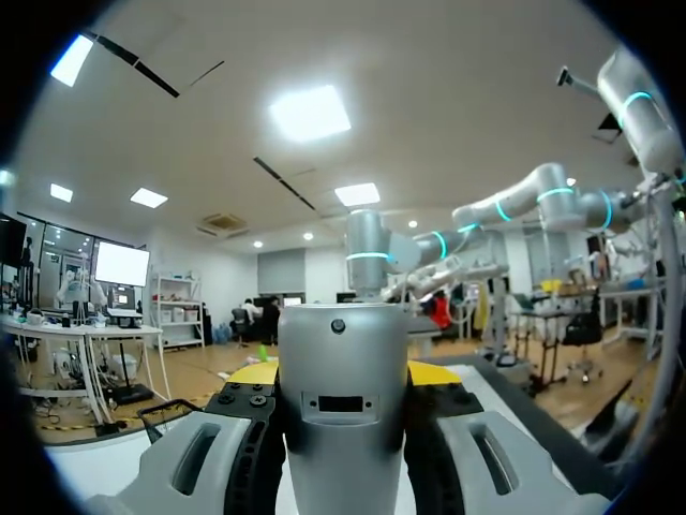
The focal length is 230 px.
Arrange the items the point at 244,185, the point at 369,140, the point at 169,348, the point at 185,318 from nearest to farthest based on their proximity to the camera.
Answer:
1. the point at 369,140
2. the point at 244,185
3. the point at 169,348
4. the point at 185,318

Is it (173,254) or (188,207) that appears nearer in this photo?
(188,207)

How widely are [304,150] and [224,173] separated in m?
1.124

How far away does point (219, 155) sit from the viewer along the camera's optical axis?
207.6 cm

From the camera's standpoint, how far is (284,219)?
13.785 feet

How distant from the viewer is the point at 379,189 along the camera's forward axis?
328.0 centimetres

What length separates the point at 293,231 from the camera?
4.698m

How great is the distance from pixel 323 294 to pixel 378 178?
10.871ft

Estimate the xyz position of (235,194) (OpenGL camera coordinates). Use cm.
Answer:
(-171.3, 107.2, -303.0)

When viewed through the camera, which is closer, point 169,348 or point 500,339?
point 500,339

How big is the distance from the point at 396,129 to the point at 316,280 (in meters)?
4.156

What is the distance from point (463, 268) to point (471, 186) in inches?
85.24

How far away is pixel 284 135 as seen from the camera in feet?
6.563

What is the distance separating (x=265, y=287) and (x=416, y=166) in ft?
15.443

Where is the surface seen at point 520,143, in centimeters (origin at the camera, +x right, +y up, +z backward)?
(208.8, 148.2, -185.7)

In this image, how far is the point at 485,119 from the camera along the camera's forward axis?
5.441 ft

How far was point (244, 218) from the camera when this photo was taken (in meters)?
3.931

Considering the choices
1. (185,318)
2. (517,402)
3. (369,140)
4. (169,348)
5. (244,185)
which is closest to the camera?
(517,402)

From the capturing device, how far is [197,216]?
3.523m

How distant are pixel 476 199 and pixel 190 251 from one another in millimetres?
6027

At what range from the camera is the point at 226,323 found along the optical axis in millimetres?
5007

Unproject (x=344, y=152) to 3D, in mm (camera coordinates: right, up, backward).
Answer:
(-42, 1295, -2392)

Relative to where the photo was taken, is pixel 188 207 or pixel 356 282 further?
pixel 188 207
